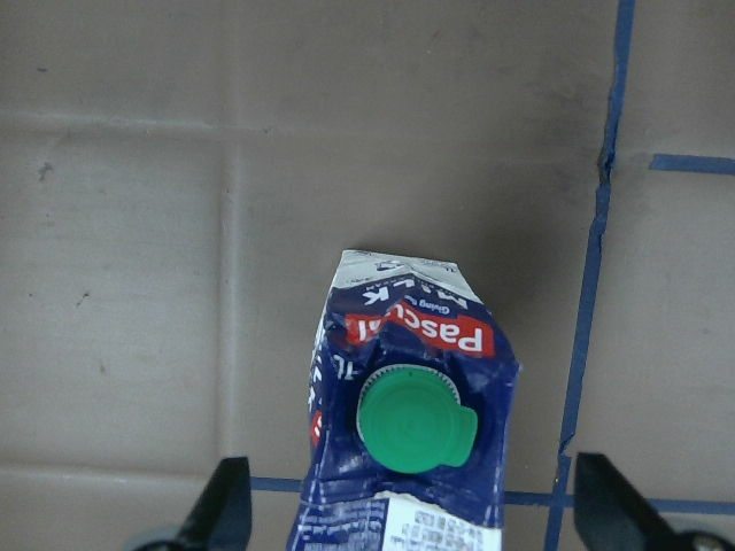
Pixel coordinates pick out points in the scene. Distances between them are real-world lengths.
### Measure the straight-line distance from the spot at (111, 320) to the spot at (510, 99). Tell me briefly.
About 29.4cm.

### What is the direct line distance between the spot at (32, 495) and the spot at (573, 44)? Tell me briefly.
Approximately 47.4cm.

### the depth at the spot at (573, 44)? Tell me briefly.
32.1cm, roughly.

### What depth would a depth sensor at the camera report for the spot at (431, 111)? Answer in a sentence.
It's about 32.9cm away.

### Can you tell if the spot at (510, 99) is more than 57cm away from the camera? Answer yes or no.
no

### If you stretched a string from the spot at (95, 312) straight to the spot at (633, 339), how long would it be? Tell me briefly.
Close to 35.9cm.

